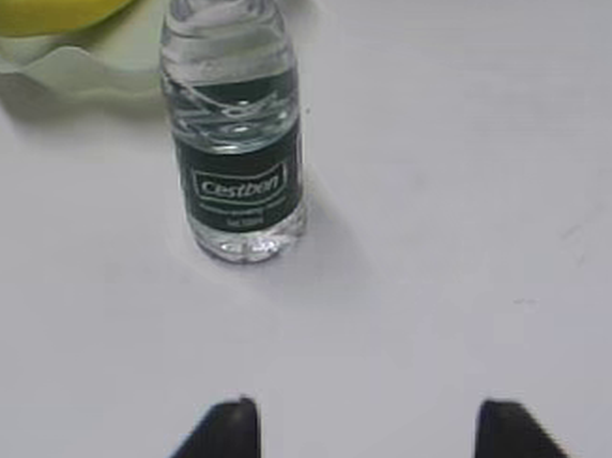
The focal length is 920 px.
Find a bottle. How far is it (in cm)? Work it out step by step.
Pixel: (228, 70)
Opposite edges: (164, 87), (295, 72)
Size in pixels = √((295 − 164)² + (87 − 72)²) = 132 px
Physical size ≈ 5.4 cm
Depth = focal length × physical size / size in pixels = 920 × 5.4 / 132 = 37.6 cm
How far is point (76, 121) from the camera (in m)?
0.517
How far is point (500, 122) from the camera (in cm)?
51.5
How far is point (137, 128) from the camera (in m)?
0.513
